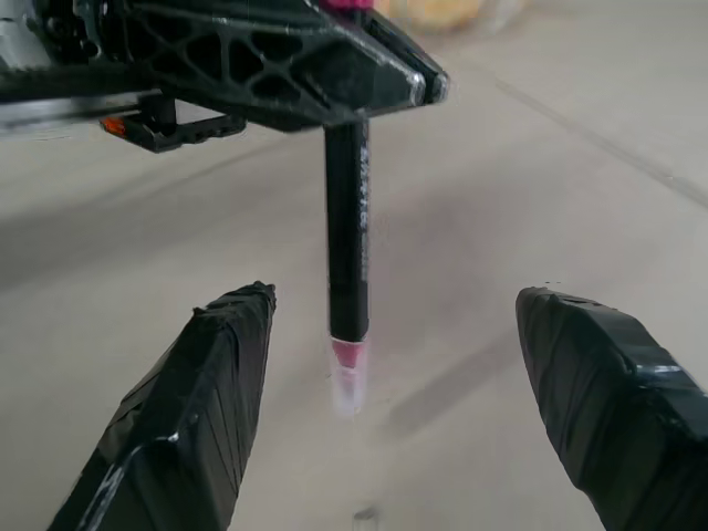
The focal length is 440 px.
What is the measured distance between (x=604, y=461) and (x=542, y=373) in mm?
22

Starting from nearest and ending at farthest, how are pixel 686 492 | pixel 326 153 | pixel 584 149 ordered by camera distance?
pixel 686 492, pixel 326 153, pixel 584 149

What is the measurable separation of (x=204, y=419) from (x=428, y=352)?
126mm

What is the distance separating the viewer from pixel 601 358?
0.067 m

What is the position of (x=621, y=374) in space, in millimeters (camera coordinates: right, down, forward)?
(40, 16, 63)

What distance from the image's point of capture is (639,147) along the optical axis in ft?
0.791

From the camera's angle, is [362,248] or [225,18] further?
[362,248]

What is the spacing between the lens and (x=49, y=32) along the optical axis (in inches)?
3.72

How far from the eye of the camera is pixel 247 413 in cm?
7.9

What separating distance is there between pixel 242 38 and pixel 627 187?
0.217 meters

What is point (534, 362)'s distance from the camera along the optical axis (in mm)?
90

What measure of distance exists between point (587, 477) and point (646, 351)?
23 millimetres

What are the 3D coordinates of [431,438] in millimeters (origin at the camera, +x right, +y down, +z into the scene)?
(29, 61, 152)

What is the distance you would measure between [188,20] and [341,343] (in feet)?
0.294

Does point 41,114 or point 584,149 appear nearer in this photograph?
point 41,114

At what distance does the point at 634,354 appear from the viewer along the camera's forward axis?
6.5 cm

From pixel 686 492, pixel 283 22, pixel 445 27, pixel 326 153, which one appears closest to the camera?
pixel 686 492

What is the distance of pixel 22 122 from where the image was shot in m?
0.084

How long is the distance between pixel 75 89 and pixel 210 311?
55mm

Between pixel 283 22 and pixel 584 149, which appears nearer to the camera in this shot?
pixel 283 22

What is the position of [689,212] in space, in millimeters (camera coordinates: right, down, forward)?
(162, -25, 206)

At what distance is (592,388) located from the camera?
6.9 centimetres

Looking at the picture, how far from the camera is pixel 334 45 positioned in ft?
0.247
